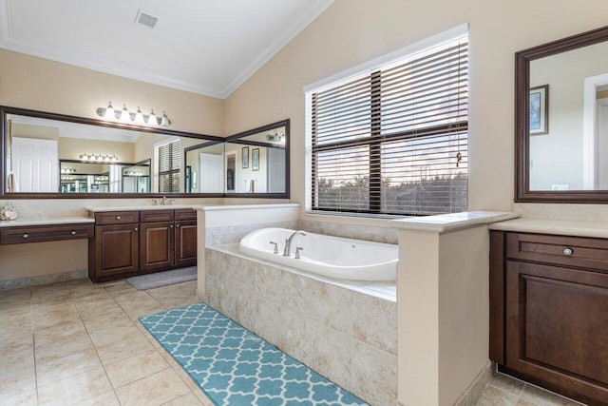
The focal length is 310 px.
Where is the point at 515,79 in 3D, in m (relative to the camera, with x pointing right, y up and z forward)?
(1.41, 0.82, 2.07)

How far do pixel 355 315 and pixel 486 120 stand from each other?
1.66m

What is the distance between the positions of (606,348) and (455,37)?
215cm

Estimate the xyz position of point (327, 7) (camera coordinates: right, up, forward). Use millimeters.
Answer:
(247, 2081, 3316)

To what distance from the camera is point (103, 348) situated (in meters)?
2.16

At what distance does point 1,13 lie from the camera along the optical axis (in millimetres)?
2889

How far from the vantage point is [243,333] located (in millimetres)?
2377

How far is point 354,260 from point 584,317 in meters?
1.62

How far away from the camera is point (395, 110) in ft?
9.13

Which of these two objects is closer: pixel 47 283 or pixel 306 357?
pixel 306 357

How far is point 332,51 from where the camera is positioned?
3.30m

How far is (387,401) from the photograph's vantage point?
4.93ft

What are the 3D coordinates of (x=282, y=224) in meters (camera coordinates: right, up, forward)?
(-0.24, -0.25, 3.56)

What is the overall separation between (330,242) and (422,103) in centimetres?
150

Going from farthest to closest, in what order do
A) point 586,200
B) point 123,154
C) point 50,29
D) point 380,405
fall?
point 123,154 > point 50,29 > point 586,200 > point 380,405

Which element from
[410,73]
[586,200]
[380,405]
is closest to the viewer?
[380,405]

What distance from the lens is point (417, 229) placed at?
54.0 inches

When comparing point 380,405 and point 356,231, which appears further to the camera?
point 356,231

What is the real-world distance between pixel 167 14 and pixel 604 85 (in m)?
3.63

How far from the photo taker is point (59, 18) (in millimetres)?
3086

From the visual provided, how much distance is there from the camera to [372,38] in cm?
292

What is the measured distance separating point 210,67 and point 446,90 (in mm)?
3179

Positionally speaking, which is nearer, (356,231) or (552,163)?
(552,163)
